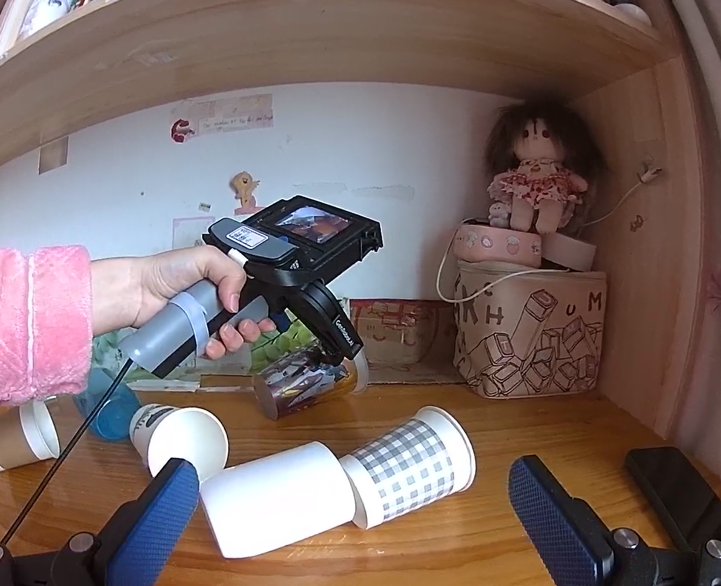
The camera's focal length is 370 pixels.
What depth would a depth sensor at the camera report for the spot at pixel (170, 223)?
[A] 94 centimeters
[B] 52 centimeters
[B] 52 centimeters

What depth would a depth sensor at the camera report for the spot at pixel (435, 48)?
[A] 38 centimeters
[B] 8 centimeters
[C] 18 centimeters
[D] 84 centimeters
[A] 38 centimeters

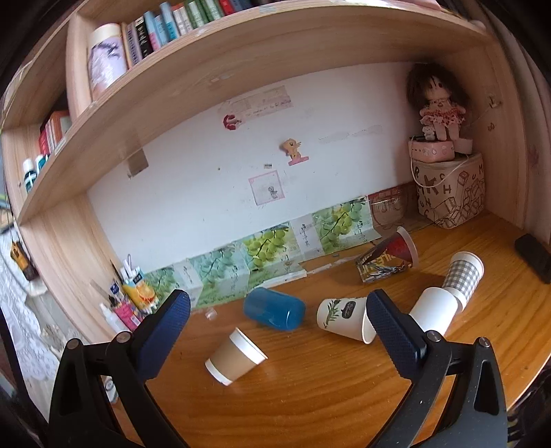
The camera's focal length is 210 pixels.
What depth would a depth sensor at the camera report for the spot at pixel (148, 70)?
[A] 15 centimeters
[B] 22 centimeters
[C] 32 centimeters
[D] 46 centimeters
[A] 15 centimeters

What depth would a depth sensor at the camera report for the spot at pixel (319, 254)?
[A] 39 centimeters
[B] 54 centimeters
[B] 54 centimeters

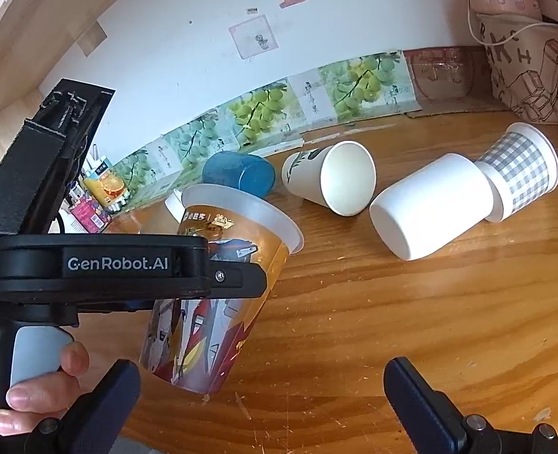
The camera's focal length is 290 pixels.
What depth would a depth sensor at the camera report for the spot at pixel (175, 383)?
[A] 14 centimeters
[B] 9 centimeters
[A] 14 centimeters

What depth would a depth sensor at the camera report for the spot at pixel (501, 331)?
[A] 14 centimeters
[B] 10 centimeters
[A] 14 centimeters

